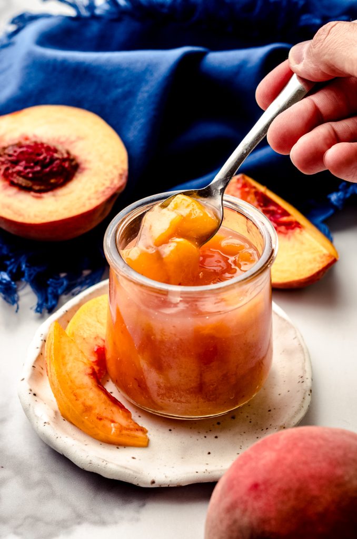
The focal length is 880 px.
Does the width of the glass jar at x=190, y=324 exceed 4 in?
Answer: No.
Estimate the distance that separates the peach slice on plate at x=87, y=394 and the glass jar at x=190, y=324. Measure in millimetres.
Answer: Approx. 60 mm.
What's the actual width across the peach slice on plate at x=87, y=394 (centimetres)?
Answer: Approx. 2.2 cm.
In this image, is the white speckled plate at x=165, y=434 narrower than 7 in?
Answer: Yes.
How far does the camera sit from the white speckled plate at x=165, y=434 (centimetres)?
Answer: Approx. 38.5 cm.
